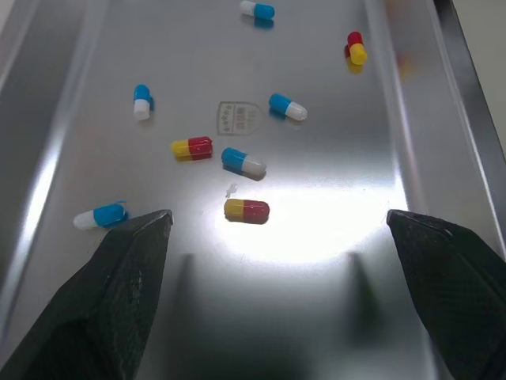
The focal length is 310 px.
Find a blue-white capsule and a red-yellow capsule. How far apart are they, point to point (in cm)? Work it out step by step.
Blue-white capsule: pixel (106, 215), depth: about 12.2 cm
Red-yellow capsule: pixel (198, 148), depth: about 13.8 cm
Difference across the image: about 4.4 cm
Depth difference = 13.8 - 12.2 = 1.6 cm
Straight-line distance = sqrt(difference across the image^2 + depth difference^2) = sqrt(4.4^2 + 1.6^2) = 4.7 cm
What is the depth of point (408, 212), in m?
0.095
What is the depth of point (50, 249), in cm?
12.7
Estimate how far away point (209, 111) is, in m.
0.157
